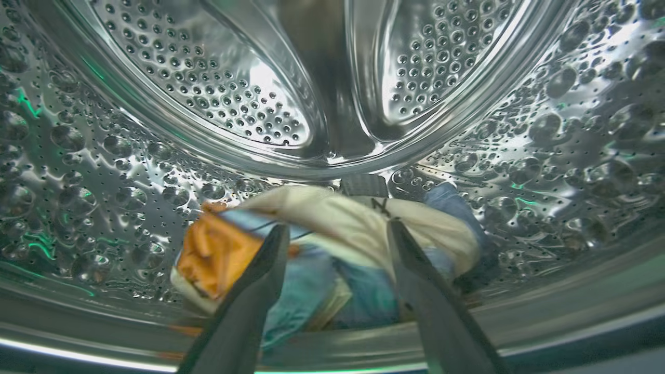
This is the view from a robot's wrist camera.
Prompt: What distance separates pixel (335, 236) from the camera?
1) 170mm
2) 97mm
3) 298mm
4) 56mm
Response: 1

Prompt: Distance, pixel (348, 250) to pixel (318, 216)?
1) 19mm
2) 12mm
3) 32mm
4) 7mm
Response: 3

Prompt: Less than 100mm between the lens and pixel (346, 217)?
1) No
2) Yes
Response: 1

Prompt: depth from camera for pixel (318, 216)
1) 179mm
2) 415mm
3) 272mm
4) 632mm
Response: 1

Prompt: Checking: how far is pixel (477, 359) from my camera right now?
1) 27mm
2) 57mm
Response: 2

